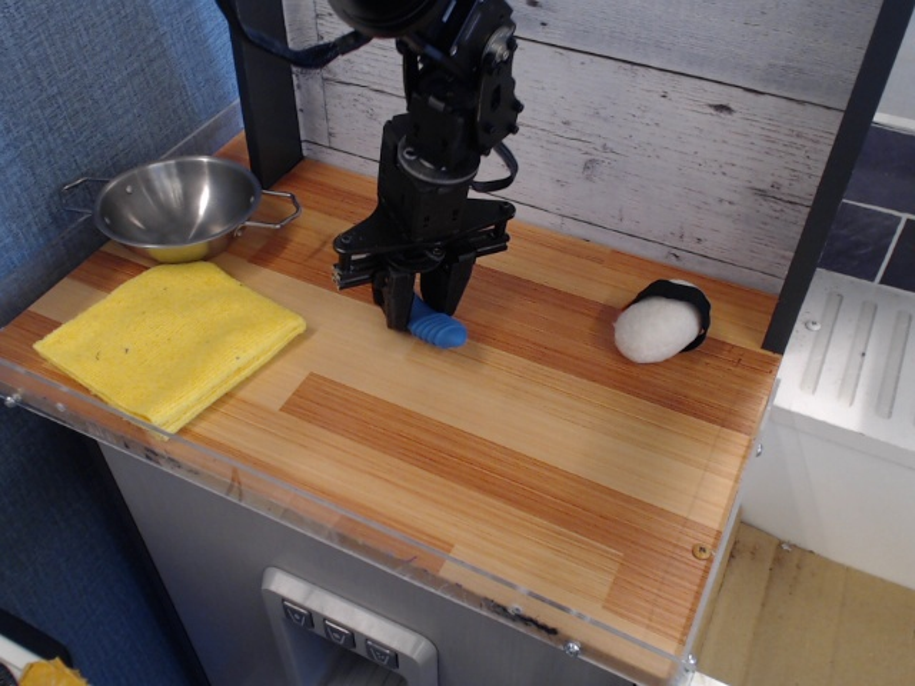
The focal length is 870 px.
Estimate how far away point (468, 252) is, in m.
0.461
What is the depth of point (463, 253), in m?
0.460
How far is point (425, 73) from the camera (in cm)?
40.3
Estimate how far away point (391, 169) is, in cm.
43.8
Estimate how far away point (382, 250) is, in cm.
44.6
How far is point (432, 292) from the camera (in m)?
0.501
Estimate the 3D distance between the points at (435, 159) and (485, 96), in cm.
4.6
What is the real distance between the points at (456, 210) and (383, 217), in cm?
3.9
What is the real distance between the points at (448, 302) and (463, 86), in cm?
13.1
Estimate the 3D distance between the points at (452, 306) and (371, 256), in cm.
6.2
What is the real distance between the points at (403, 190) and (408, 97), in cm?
4.8
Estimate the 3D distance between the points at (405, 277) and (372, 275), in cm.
1.7
